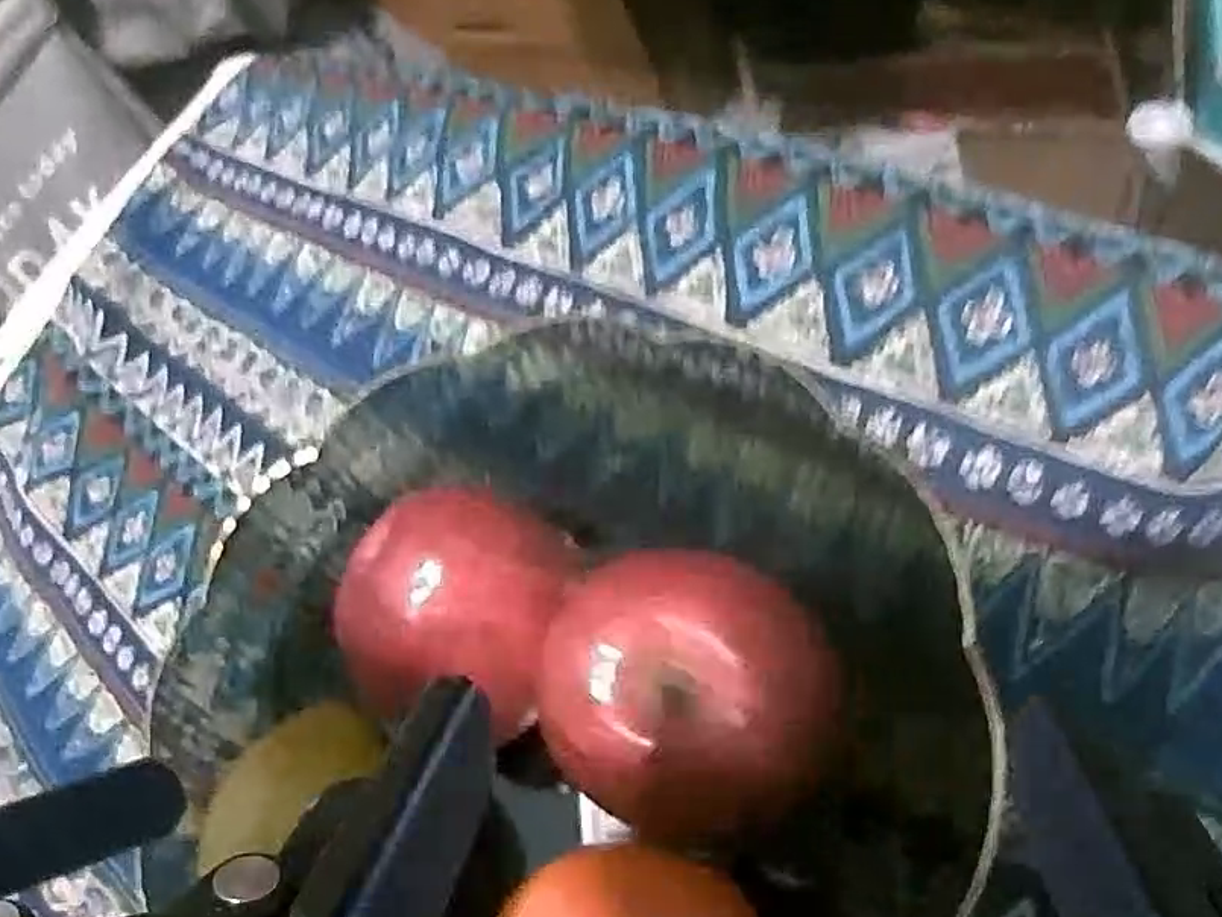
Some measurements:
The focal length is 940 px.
Say the yellow fruit at (x=324, y=743) is blown leftward. Does it drift toward the edge or the middle of the image? the edge
Cropping steadily from the right border, which object starts losing pixels first: the dark red apple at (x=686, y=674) or the yellow fruit at (x=324, y=743)? the dark red apple
